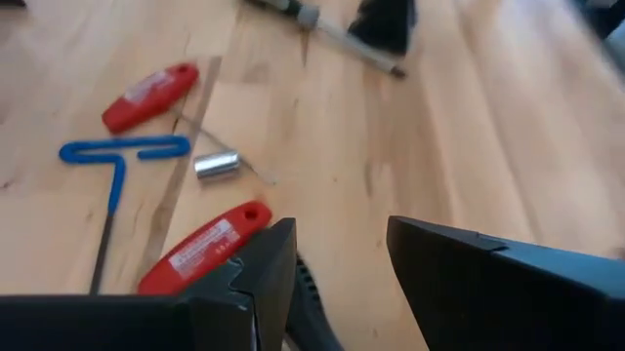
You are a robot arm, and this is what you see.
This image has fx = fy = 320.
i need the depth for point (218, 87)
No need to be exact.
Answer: 25 cm.
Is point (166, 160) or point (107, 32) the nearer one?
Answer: Point (166, 160).
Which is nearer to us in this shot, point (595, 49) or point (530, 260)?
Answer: Point (530, 260).
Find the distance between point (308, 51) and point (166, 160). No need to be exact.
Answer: 15 cm.
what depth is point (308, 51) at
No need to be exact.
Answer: 28 cm.
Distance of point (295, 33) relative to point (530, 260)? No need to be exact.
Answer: 29 cm.
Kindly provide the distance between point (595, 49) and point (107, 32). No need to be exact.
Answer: 47 cm.
